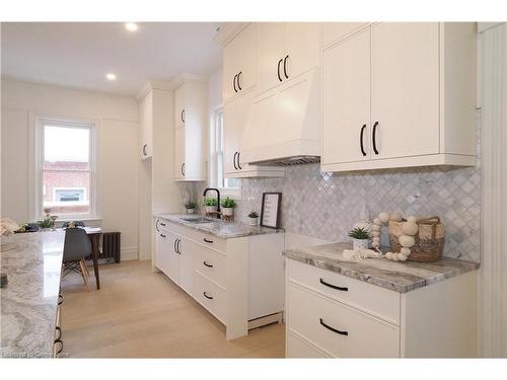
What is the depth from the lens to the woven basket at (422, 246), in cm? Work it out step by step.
Edge pixels: (388, 239), (445, 239)
True size parallel to the image plane ≈ 29.1 cm
Size in pixels = 445 - 388 = 57 px
Focal length ≈ 290 px
Depth = focal length · true size / size in pixels = 290 · 29.1 / 57 = 148.1 cm
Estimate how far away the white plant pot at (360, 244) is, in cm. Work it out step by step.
Edge pixels: (351, 244), (369, 244)
True size parallel to the image plane ≈ 10.8 cm
Size in pixels = 369 - 351 = 18 px
Depth = focal length · true size / size in pixels = 290 · 10.8 / 18 = 174.0 cm
